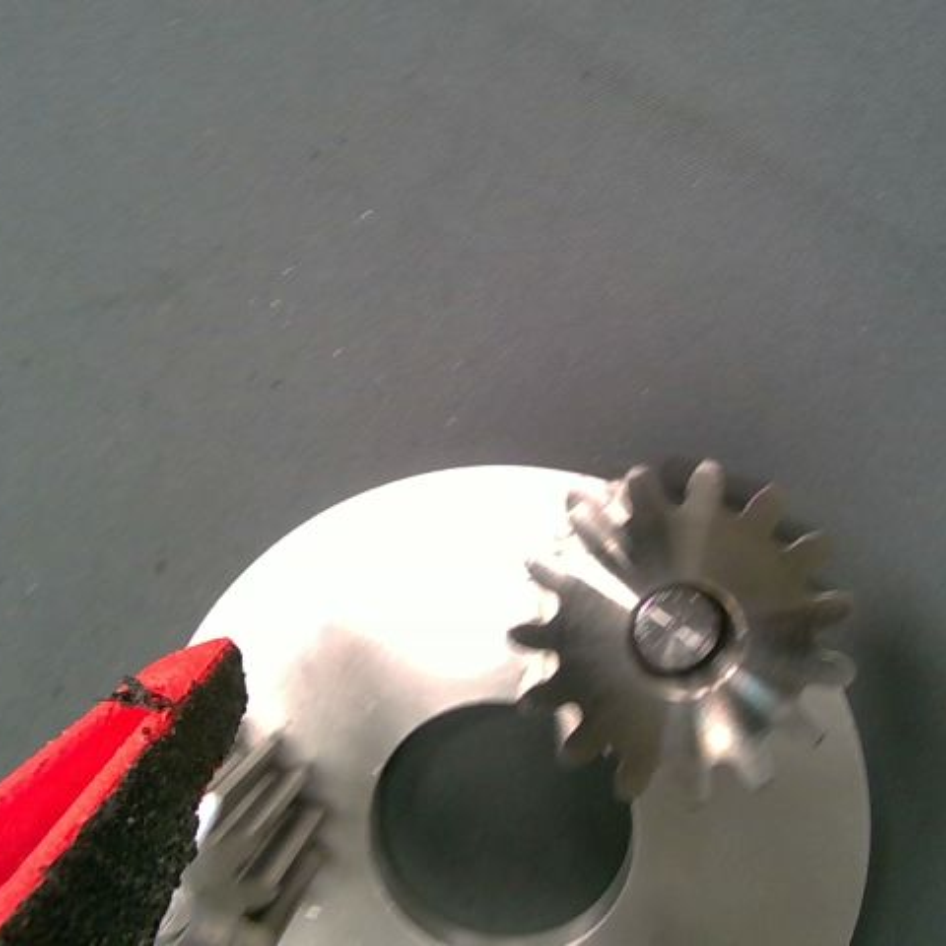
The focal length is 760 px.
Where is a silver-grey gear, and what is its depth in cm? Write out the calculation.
Location: (684, 641)
Endpoints: (523, 646), (841, 618)
Size in the image = √((841 - 523)² + (646 - 618)²) = 319 px
Real size ≈ 4.6 cm
Distance from the camera = focal length · real size / size in the image = 760 · 4.6 / 319 = 11.0 cm
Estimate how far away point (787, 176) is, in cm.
14.1
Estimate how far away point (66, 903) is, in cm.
6.1
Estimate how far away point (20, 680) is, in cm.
14.9
